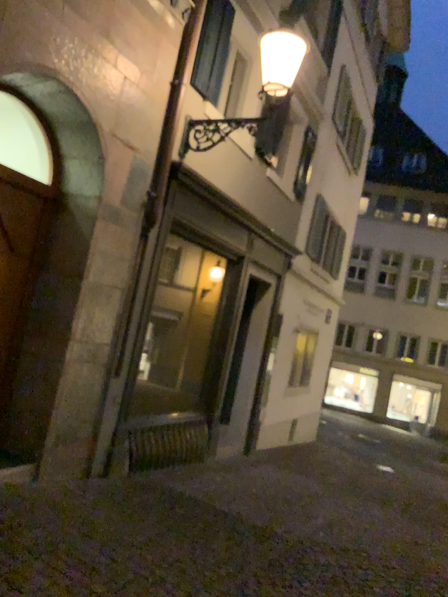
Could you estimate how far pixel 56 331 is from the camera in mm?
4281

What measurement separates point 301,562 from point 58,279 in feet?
10.0

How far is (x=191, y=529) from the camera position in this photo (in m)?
3.95

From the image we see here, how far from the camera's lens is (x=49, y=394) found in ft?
13.8

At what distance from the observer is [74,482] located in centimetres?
423

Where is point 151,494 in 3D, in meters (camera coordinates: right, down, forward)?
(-0.65, 1.84, 4.55)

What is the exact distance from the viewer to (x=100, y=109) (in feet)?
13.6

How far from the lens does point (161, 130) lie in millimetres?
4840

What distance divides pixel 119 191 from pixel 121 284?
2.83 feet

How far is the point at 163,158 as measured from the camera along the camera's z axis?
4.91 meters

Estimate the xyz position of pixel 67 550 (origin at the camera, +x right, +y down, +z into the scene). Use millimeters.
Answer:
(-938, 1559, 3025)

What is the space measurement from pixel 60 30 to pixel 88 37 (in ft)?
0.91

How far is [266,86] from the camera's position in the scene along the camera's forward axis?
15.9 feet

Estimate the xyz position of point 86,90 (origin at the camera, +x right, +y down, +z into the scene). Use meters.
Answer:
(-1.08, -1.59, 3.96)

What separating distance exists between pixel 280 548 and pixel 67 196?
3487 mm

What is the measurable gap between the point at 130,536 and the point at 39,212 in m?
2.71

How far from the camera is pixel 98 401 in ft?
15.3

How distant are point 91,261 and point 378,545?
368 centimetres
